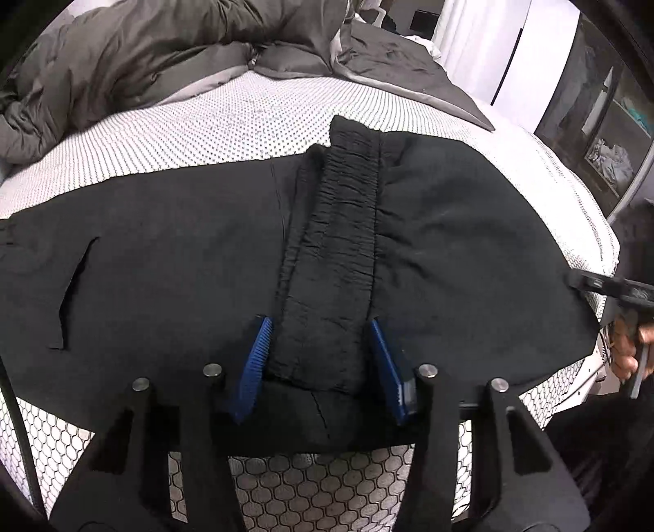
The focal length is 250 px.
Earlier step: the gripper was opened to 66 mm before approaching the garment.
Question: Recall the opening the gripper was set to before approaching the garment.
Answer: 66 mm

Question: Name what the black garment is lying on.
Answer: the white honeycomb-patterned bedding

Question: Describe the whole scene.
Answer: A black garment with a gathered elastic band lies spread out on a white surface with a honeycomb pattern, and a bunched grey cover is behind it. A black gripper with blue pads on its fingers reaches in from the bottom. At the right edge, a hand is near another dark device, with a cabinet or shelves behind it.

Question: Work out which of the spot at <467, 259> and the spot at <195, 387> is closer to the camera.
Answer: The spot at <195, 387>

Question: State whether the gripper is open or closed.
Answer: The gripper is open.

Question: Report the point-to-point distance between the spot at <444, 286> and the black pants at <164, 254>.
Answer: Around 19.2 centimeters

